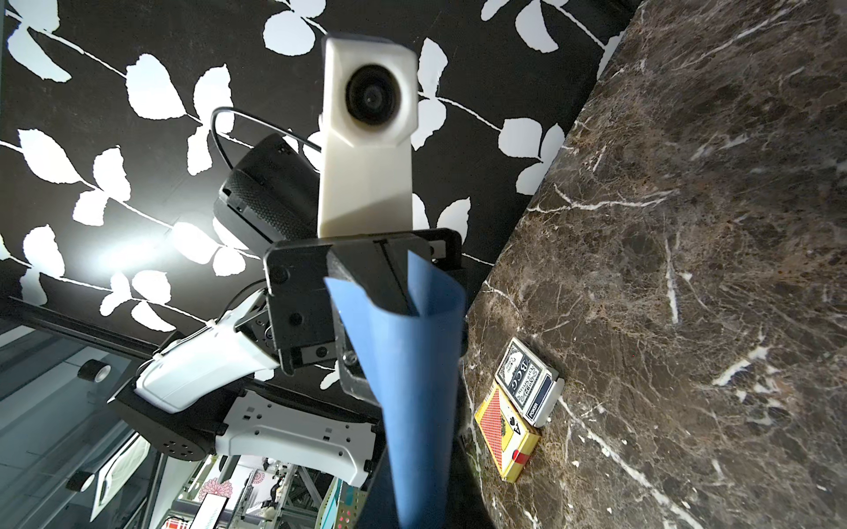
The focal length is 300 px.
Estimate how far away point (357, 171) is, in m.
0.119
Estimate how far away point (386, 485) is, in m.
0.069
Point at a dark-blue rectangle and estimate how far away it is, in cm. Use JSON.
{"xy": [548, 381], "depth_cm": 34.8}
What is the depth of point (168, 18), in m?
0.496
